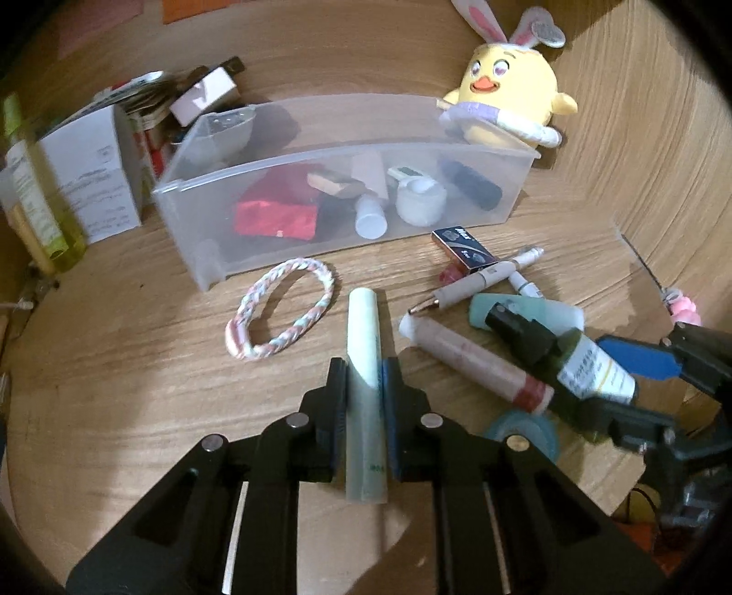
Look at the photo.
What's the camera's distance to the yellow chick plush at <513, 92>?
Options: 137 millimetres | 79 millimetres | 237 millimetres | 45 millimetres
237 millimetres
What's the camera's distance to the pale green tube at <365, 366>?
Options: 205 millimetres | 361 millimetres | 67 millimetres | 117 millimetres
117 millimetres
What's the camera's distance to the teal bottle at <540, 311>?
Options: 136 millimetres | 235 millimetres
136 millimetres
What's the camera's distance to the spot at pixel <352, 98>?
Options: 486 millimetres | 231 millimetres
231 millimetres
What's the camera's distance to the pink tube at <481, 362>?
Options: 18 millimetres | 61 millimetres | 114 millimetres | 33 millimetres
114 millimetres
